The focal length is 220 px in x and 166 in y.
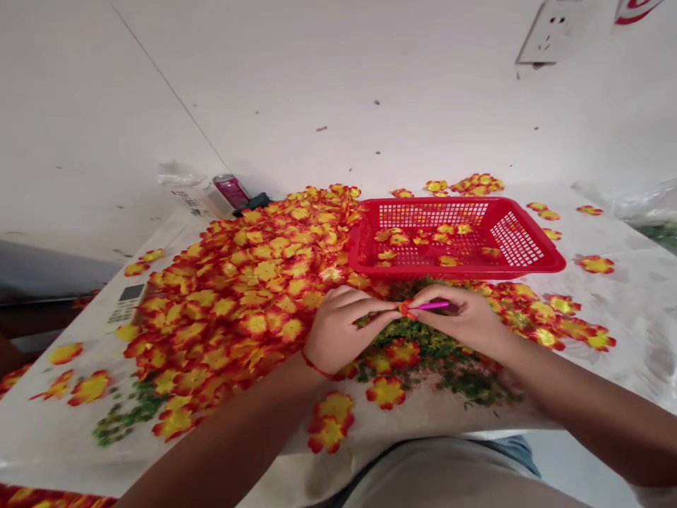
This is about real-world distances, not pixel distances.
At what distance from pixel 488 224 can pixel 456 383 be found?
1.390 ft

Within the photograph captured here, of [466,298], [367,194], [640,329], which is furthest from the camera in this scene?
[367,194]

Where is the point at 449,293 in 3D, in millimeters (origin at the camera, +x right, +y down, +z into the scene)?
(142, 67, 265)

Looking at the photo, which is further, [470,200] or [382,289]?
[470,200]

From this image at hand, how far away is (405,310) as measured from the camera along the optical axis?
0.27m

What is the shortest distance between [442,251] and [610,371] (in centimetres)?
34.7

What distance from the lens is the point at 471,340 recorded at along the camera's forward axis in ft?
0.79

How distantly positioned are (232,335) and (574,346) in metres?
0.54

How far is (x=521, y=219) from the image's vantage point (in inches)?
15.14

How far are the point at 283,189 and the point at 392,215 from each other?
351 millimetres

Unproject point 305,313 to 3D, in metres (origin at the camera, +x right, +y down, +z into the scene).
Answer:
(-0.048, 0.124, 0.360)

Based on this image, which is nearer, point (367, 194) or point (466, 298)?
point (466, 298)

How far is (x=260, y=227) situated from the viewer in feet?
1.58

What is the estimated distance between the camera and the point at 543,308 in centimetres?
33.2

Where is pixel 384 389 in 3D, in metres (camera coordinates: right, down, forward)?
(0.066, 0.251, 0.303)

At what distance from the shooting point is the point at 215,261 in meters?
0.46

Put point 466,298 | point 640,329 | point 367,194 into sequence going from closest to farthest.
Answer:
point 466,298 < point 640,329 < point 367,194

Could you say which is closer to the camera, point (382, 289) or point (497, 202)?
point (382, 289)

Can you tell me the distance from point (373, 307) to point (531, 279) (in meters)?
0.35

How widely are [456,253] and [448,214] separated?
17.3 cm

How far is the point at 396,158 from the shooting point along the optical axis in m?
0.59

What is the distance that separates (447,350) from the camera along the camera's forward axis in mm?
316

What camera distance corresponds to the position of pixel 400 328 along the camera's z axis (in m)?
0.33
